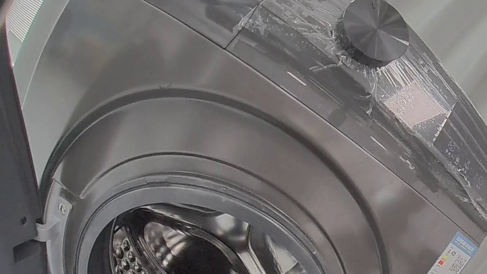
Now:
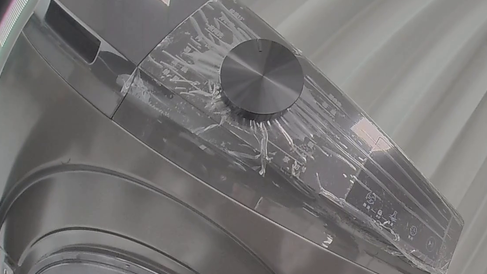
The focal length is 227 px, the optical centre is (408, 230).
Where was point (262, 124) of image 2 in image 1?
[373, 70]
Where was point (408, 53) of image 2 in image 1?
[459, 22]
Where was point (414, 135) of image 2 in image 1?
hidden
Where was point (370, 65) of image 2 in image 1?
[423, 32]
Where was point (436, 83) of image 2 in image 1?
out of view
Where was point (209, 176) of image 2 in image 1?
[321, 110]
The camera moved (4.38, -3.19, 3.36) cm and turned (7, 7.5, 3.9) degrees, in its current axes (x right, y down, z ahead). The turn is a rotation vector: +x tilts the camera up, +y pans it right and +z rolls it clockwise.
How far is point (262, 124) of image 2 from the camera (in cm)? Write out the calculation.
In image 1: (373, 70)
Lens distortion: too large to triangulate
Estimated depth: about 13.3 cm
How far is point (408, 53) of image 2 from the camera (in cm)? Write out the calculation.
In image 1: (459, 22)
Lens distortion: too large to triangulate
Estimated depth: about 64.2 cm
